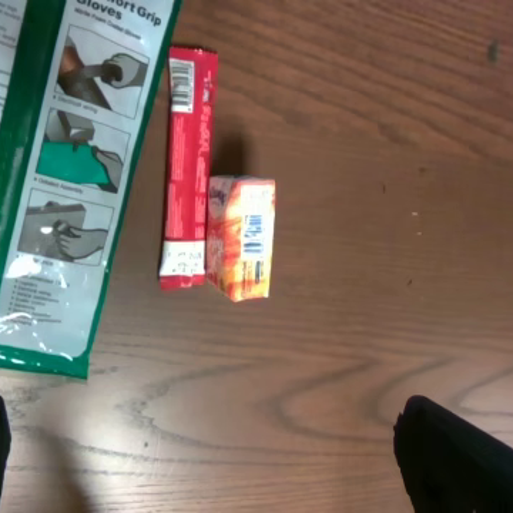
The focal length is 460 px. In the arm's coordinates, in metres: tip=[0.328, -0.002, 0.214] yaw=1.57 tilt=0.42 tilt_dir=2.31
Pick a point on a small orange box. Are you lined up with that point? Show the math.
Small orange box: pixel (241, 194)
Spot straight below the gripper: (92, 253)
Error right in the image: about 0.082 m
Error up in the image: about 0.039 m
Image right, in the arm's axes = (cos(yaw), sin(yaw)) = (cos(1.57), sin(1.57)) = (0.001, 1.000)
Image up, in the arm's axes = (-sin(yaw), cos(yaw)) = (-1.000, 0.001)
Move = error right * image right + error up * image up = 0.082 * (0.001, 1.000) + 0.039 * (-1.000, 0.001) = (-0.039, 0.082) m
Goal = tip + move = (0.328, -0.002) + (-0.039, 0.082) = (0.289, 0.080) m
Length of the move = sqrt((-0.039)^2 + 0.082^2) = 0.091 m
Lined up (within 0.02 m)? 0.091 >= 0.02, so no
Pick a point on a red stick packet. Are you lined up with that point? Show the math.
Red stick packet: pixel (193, 61)
Spot straight below the gripper: (92, 253)
Error right in the image: about 0.065 m
Error up in the image: about 0.120 m
Image right, in the arm's axes = (cos(yaw), sin(yaw)) = (cos(1.57), sin(1.57)) = (0.001, 1.000)
Image up, in the arm's axes = (-sin(yaw), cos(yaw)) = (-1.000, 0.001)
Move = error right * image right + error up * image up = 0.065 * (0.001, 1.000) + 0.120 * (-1.000, 0.001) = (-0.120, 0.065) m
Goal = tip + move = (0.328, -0.002) + (-0.120, 0.065) = (0.208, 0.063) m
Length of the move = sqrt((-0.120)^2 + 0.065^2) = 0.136 m
Lined up (within 0.02 m)? 0.136 >= 0.02, so no
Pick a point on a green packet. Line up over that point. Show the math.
Green packet: pixel (29, 87)
Spot straight below the gripper: (92, 253)
Error right in the image: about -0.034 m
Error up in the image: about 0.097 m
Image right, in the arm's axes = (cos(yaw), sin(yaw)) = (cos(1.57), sin(1.57)) = (0.001, 1.000)
Image up, in the arm's axes = (-sin(yaw), cos(yaw)) = (-1.000, 0.001)
Move = error right * image right + error up * image up = -0.034 * (0.001, 1.000) + 0.097 * (-1.000, 0.001) = (-0.097, -0.034) m
Goal = tip + move = (0.328, -0.002) + (-0.097, -0.034) = (0.231, -0.036) m
Length of the move = sqrt((-0.097)^2 + (-0.034)^2) = 0.103 m
Lined up to begin with (within 0.02 m)? 0.103 >= 0.02, so no
